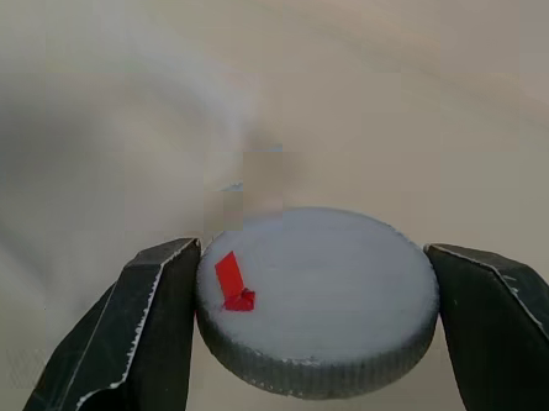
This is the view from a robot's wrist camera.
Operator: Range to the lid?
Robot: About 8.5 cm from the camera.
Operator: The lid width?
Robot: I'd say 4.3 cm.
